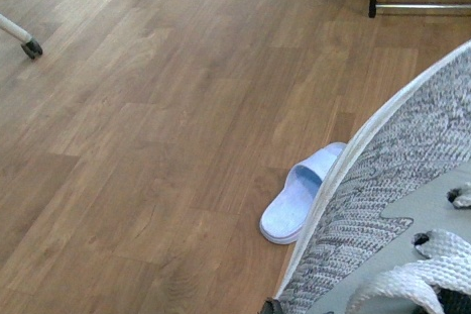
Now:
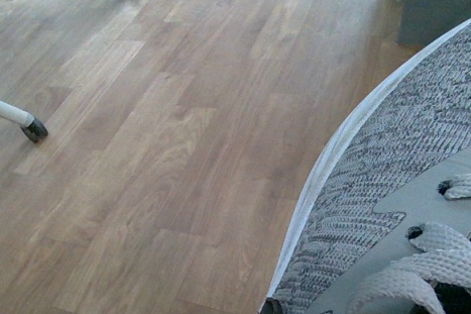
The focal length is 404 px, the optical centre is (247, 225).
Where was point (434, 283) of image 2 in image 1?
[437, 288]
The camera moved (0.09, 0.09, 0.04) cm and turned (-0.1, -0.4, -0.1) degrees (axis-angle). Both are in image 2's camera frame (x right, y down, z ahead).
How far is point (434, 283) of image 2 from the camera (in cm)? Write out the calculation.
In image 1: (437, 288)
Lens distortion: small
With the camera's turn undone = (437, 288) rotated by (0.1, 0.4, 0.1) degrees = (440, 288)
Disparity in x = 440 − 434 = 6 px, too small to triangulate
Depth by eye ≈ 6.8 cm
